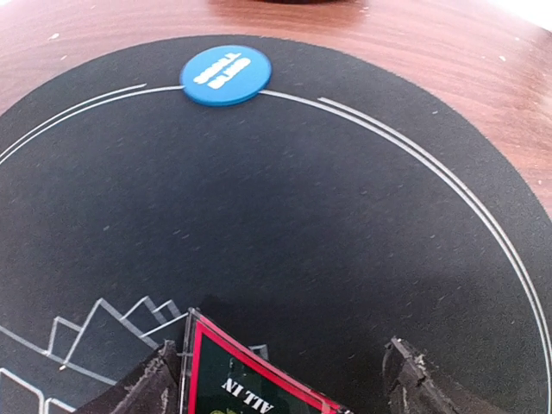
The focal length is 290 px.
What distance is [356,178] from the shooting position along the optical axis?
0.419 ft

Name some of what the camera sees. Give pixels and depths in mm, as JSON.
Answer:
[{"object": "round black mat", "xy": [345, 216], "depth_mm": 120}, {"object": "red-edged rectangular plaque", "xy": [250, 383], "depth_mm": 90}]

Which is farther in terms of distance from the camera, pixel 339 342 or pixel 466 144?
pixel 466 144

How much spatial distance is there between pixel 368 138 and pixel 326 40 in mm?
86

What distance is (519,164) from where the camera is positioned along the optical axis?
0.142 metres

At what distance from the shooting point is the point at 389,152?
0.135 meters

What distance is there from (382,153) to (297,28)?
0.112m

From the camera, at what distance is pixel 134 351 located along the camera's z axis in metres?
0.094

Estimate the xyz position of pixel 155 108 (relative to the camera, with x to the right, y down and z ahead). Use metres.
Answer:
(-0.066, -0.051, 0.140)

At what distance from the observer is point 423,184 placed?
5.05 inches

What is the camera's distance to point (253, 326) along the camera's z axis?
101 mm

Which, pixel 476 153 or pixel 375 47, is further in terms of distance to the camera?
pixel 375 47

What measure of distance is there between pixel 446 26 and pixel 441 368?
10.49 inches

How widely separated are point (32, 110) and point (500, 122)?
31.8 centimetres

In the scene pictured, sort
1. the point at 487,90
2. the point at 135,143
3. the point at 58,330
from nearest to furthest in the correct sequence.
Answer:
the point at 58,330
the point at 135,143
the point at 487,90

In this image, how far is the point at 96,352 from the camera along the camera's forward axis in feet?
0.301

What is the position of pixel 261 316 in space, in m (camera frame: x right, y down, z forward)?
(-0.007, 0.041, 0.103)

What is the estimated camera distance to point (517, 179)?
0.134 m
